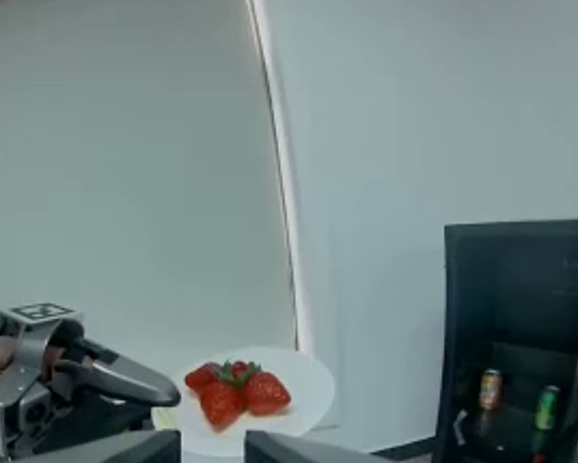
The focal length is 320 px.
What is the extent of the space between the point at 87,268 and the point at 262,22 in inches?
50.38

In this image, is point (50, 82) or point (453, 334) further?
point (50, 82)

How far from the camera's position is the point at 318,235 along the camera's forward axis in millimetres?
1230

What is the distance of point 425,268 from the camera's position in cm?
131.8

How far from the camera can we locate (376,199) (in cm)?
128.0

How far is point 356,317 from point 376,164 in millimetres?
594

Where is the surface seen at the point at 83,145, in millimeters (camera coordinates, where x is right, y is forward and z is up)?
(-843, 1191, 390)

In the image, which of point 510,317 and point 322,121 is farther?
point 322,121

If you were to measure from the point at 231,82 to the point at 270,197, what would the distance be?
50.9 cm

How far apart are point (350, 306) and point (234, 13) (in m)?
1.33

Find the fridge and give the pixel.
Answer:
[523, 358]

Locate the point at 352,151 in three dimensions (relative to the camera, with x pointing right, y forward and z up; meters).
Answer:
(0.245, 1.267, 0.305)

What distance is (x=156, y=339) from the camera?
123.3 cm

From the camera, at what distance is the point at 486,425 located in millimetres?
917

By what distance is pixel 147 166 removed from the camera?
124.1 cm

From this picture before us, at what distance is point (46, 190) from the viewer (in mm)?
1154

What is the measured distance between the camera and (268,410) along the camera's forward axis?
0.760 feet

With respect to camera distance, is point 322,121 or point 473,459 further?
point 322,121

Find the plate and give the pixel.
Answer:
(305, 375)
